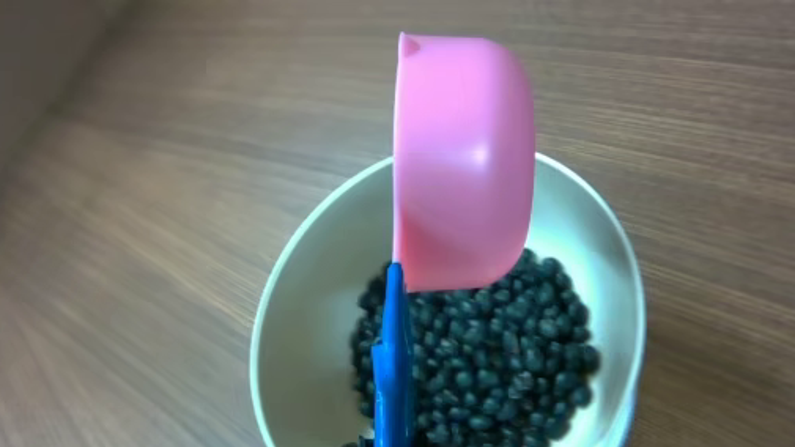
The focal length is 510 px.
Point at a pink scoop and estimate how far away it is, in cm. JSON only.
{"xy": [465, 101], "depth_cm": 12.1}
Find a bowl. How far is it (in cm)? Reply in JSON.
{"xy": [336, 252], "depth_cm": 26.7}
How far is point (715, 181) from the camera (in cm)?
27.7
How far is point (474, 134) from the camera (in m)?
0.120
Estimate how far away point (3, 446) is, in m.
0.472
